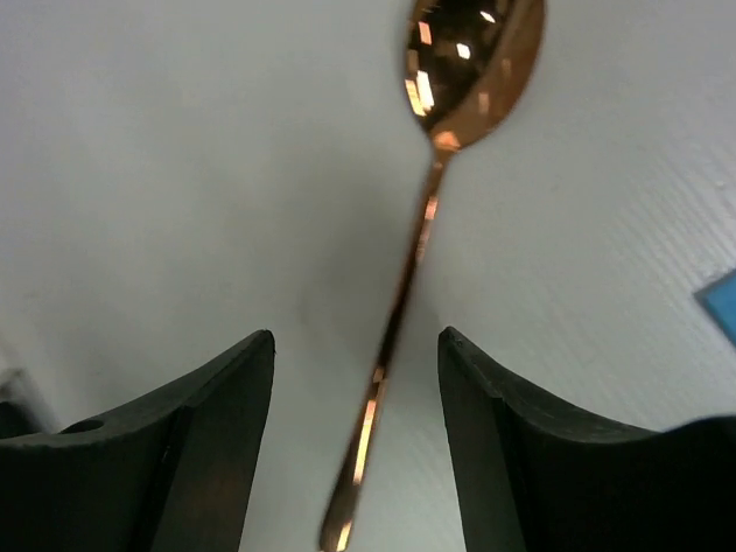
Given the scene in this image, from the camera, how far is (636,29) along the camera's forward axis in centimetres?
13.1

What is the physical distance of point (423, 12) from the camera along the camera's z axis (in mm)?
139

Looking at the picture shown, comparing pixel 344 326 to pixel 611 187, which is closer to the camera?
pixel 611 187

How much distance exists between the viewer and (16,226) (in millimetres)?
209

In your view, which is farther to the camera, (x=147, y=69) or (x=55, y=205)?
(x=55, y=205)

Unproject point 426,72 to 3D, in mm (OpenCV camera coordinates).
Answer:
(18, -62, 142)

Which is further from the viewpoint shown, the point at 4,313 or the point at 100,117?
the point at 4,313

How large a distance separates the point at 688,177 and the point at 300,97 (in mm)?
126

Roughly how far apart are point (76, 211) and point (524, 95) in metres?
0.185

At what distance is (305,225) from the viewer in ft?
0.548

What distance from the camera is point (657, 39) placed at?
0.427 feet

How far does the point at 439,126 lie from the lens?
0.145 meters

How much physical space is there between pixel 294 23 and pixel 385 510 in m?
0.178

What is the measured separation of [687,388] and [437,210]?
9.3 centimetres

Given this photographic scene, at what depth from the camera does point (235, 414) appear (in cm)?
10.6

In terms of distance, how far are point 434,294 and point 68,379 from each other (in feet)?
0.565

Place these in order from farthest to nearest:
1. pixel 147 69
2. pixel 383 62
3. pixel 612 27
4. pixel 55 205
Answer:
1. pixel 55 205
2. pixel 147 69
3. pixel 383 62
4. pixel 612 27

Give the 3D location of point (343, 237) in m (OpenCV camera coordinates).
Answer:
(-0.009, -0.014, 0.163)

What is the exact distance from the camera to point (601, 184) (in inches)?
5.42

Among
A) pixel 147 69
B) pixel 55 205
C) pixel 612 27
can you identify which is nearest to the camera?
pixel 612 27

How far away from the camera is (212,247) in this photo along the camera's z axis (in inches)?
7.06

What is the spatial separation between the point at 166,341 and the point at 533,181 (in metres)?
0.154

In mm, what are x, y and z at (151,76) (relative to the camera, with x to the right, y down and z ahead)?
(-86, -79, 181)
